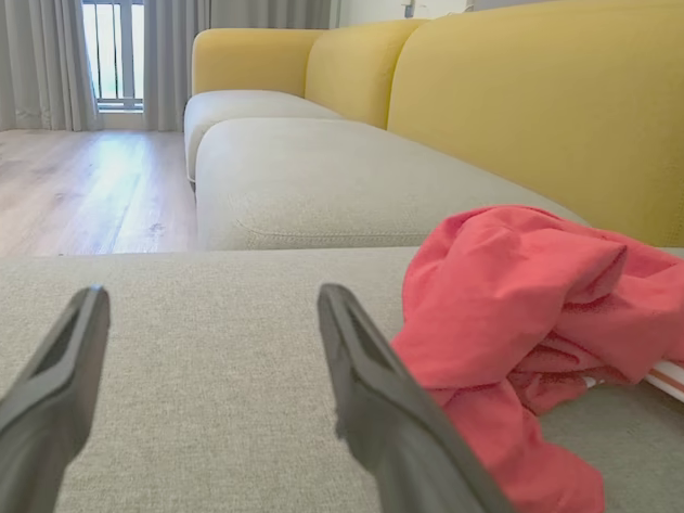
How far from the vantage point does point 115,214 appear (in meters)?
1.783

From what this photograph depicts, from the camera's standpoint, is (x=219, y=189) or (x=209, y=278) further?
(x=219, y=189)

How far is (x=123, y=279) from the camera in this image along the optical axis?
1.347ft

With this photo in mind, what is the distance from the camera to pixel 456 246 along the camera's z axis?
291 mm

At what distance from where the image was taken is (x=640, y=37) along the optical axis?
34.61 inches

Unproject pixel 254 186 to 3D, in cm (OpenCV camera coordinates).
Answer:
(-14.2, -11.6, 85.8)

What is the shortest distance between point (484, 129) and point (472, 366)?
1086 millimetres

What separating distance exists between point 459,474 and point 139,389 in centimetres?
24.8

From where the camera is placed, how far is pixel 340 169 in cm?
94.6

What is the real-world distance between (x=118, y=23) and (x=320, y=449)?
391.6 cm

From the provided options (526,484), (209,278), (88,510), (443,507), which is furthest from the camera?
(209,278)

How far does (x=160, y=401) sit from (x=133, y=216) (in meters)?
1.652

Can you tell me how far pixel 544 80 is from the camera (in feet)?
3.502

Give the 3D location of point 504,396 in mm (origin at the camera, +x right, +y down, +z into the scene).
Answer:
(68, 60, 250)

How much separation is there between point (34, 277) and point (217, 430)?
0.251 meters

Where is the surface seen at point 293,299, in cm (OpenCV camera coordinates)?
(-3.7, 3.3, 40.2)

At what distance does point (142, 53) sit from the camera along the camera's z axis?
3.516 m

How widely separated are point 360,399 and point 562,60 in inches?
42.26

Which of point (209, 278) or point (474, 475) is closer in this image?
point (474, 475)

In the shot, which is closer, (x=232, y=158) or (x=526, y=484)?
(x=526, y=484)

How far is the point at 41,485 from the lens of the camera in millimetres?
62

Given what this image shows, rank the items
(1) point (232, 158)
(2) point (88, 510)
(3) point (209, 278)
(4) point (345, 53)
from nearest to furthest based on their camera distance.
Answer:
(2) point (88, 510) → (3) point (209, 278) → (1) point (232, 158) → (4) point (345, 53)

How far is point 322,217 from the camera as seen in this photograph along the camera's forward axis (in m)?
0.743
